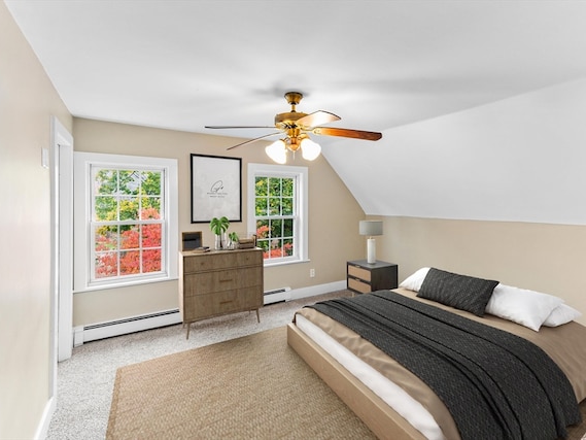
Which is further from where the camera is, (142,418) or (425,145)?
(425,145)

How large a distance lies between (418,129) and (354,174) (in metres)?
1.52

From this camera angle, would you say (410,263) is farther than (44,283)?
Yes

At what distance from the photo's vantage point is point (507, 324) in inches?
93.6

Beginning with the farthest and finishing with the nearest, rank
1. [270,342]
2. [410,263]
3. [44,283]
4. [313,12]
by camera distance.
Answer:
1. [410,263]
2. [270,342]
3. [44,283]
4. [313,12]

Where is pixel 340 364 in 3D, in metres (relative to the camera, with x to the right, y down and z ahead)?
(0.38, 1.14, 2.36)

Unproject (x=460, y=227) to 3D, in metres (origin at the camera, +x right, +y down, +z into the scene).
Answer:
(2.29, 0.10, 3.99)

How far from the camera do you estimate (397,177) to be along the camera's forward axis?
421cm

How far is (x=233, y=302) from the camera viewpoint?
3.60 meters

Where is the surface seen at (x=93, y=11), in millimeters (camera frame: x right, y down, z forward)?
(-980, -1026, 1531)

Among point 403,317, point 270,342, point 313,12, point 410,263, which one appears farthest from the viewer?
point 410,263

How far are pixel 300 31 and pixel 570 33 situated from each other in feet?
4.77

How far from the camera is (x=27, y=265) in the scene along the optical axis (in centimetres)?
178

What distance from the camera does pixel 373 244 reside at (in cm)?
444

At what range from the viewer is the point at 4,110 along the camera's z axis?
1467mm

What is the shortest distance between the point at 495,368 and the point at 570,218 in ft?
6.95

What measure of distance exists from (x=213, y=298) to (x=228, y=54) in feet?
8.35

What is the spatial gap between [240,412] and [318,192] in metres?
3.39

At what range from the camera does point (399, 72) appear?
2108mm

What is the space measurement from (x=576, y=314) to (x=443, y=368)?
1638 mm

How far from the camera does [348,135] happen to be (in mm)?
2421

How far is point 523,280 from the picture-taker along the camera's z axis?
10.9 ft

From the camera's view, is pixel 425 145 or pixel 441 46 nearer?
pixel 441 46
